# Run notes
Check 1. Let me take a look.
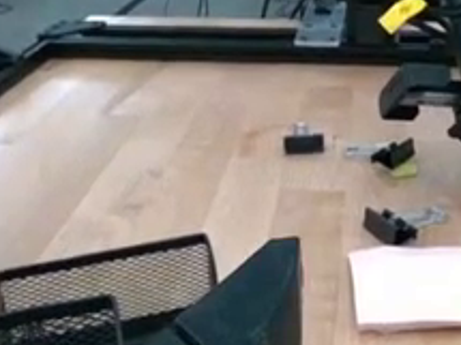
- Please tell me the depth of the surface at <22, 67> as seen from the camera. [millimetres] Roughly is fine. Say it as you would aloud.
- seven hundred sixty-six millimetres
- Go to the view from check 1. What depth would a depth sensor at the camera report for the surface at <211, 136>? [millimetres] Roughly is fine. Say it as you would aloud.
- six hundred three millimetres
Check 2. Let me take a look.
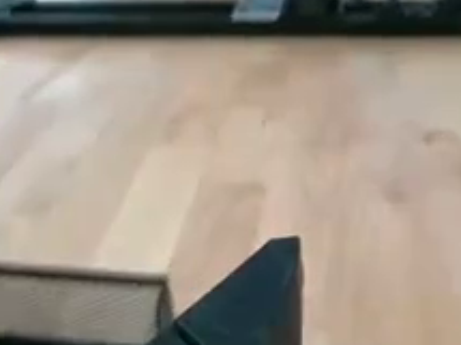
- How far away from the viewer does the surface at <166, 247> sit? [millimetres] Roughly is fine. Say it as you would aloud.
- four hundred thirty-one millimetres
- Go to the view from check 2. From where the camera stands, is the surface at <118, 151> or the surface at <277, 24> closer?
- the surface at <118, 151>
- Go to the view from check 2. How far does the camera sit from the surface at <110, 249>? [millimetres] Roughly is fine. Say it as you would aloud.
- four hundred thirty-four millimetres
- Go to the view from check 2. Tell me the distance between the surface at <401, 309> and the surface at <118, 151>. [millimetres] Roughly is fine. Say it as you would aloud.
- two hundred sixty-three millimetres
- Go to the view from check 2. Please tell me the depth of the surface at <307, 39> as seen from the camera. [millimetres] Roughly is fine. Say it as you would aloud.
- seven hundred seventeen millimetres
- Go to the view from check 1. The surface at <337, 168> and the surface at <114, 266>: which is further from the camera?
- the surface at <337, 168>
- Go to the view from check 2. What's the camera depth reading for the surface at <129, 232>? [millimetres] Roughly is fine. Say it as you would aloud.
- four hundred forty-eight millimetres
